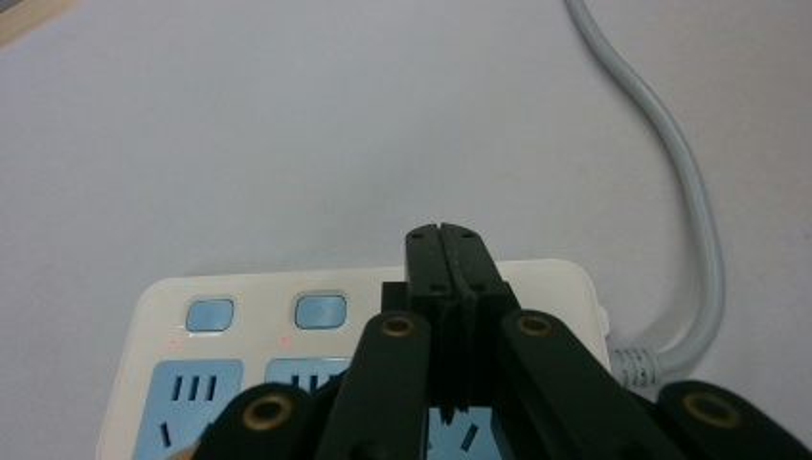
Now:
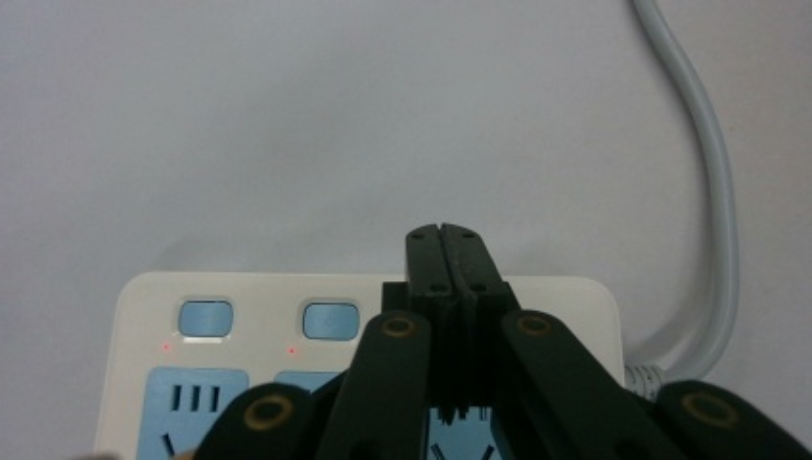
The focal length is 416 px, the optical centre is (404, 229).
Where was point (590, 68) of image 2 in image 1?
[558, 96]
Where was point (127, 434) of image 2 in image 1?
[129, 424]
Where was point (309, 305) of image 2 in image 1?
[302, 298]
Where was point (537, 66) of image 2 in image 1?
[510, 99]
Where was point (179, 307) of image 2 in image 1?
[187, 307]
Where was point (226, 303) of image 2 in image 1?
[229, 301]
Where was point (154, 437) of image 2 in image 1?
[153, 427]
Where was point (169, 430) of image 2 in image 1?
[167, 419]
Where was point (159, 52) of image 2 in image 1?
[194, 117]
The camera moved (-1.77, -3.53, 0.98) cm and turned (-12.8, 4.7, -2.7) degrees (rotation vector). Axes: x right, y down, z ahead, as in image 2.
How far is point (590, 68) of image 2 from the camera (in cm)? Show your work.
In image 1: (558, 96)
Lens distortion: small
Corrected for the turn = (558, 96) rotated by (12.8, -4.7, 2.7) degrees = (542, -3)
Parallax in y = -3 − 68 = -71 px
Pixels from centre = -3 − 229 = -232 px
Depth = (focal length × move down − pixels from centre × move ahead) / parallax = (416 × (-3.53) − (-232) × 0.98) / (-71) = (-1468.48 − (-227.36)) / (-71) = -1241.12 / (-71) = 17.5 cm
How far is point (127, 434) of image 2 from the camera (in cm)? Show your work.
In image 1: (129, 424)
Lens distortion: small
Corrected for the turn = (129, 424) rotated by (12.8, -4.7, 2.7) degrees = (93, 314)
Parallax in y = 314 − 434 = -120 px
Pixels from centre = 314 − 229 = 85 px
Depth = (focal length × move down − pixels from centre × move ahead) / parallax = (416 × (-3.53) − 85 × 0.98) / (-120) = (-1468.48 − 83.3) / (-120) = -1551.78 / (-120) = 12.9 cm
